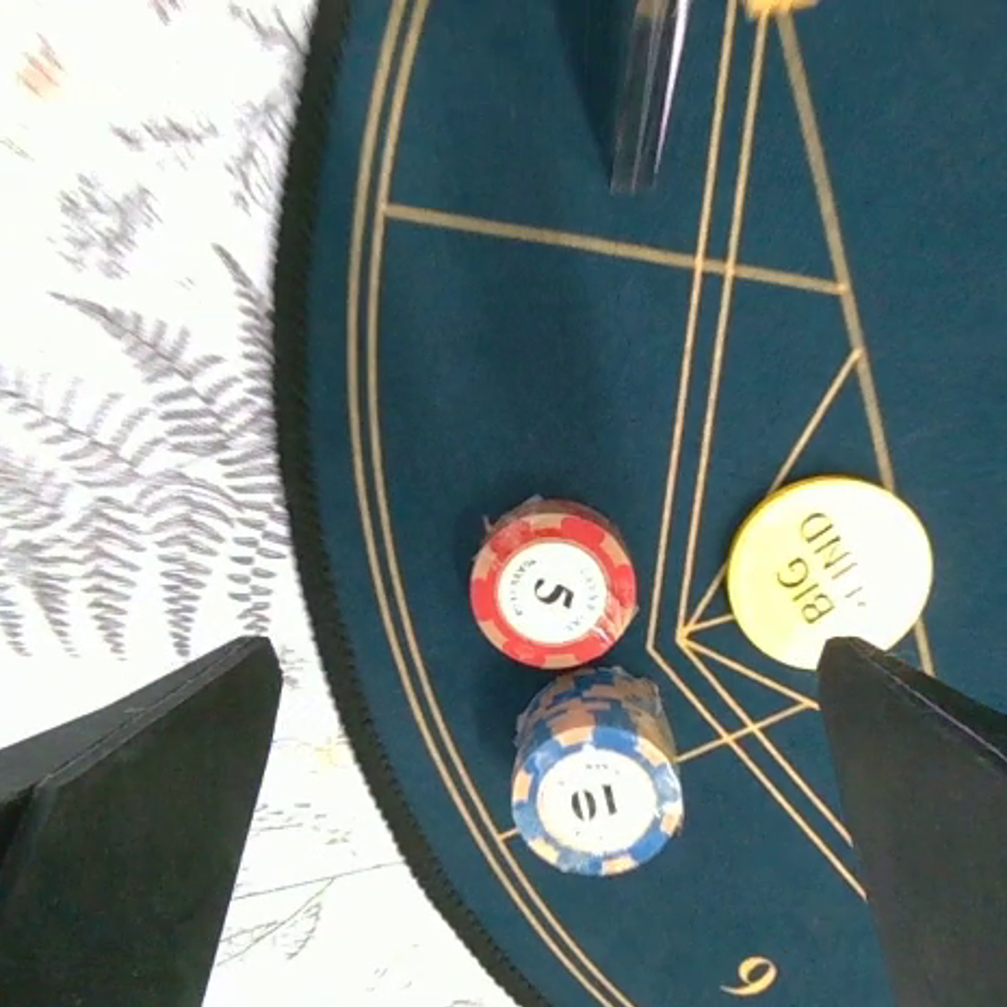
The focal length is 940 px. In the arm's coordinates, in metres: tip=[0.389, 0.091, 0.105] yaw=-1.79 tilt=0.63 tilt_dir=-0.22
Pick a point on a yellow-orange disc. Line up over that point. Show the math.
Yellow-orange disc: pixel (828, 551)
Where the gripper would land: (558, 533)
Gap right in the picture ≈ 0.067 m
Gap up in the picture ≈ -0.007 m
Picture right, in the arm's axes = (cos(yaw), sin(yaw)) = (cos(-1.79), sin(-1.79)) = (-0.217, -0.976)
Picture up, in the arm's axes = (-sin(yaw), cos(yaw)) = (0.976, -0.217)
Move = gap right × picture right + gap up × picture up = 0.067 × (-0.217, -0.976) + (-0.007) × (0.976, -0.217) = (-0.021, -0.064) m
Target = tip + move = (0.389, 0.091) + (-0.021, -0.064) = (0.368, 0.027) m
Length of the move = √((-0.021)² + (-0.064)²) = 0.067 m
Already lined up (within 0.02 m)? 0.067 ≥ 0.02, so no
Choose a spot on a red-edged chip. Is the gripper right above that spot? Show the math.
Red-edged chip: pixel (553, 590)
Where the gripper would land: (558, 533)
Gap right in the picture ≈ -0.001 m
Gap up in the picture ≈ -0.015 m
Picture right, in the arm's axes = (cos(yaw), sin(yaw)) = (cos(-1.79), sin(-1.79)) = (-0.217, -0.976)
Picture up, in the arm's axes = (-sin(yaw), cos(yaw)) = (0.976, -0.217)
Move = gap right × picture right + gap up × picture up = -0.001 × (-0.217, -0.976) + (-0.015) × (0.976, -0.217) = (-0.014, 0.004) m
Target = tip + move = (0.389, 0.091) + (-0.014, 0.004) = (0.375, 0.095) m
Length of the move = √((-0.014)² + 0.004²) = 0.015 m
Lined up (within 0.02 m)? 0.015 < 0.02, so yes
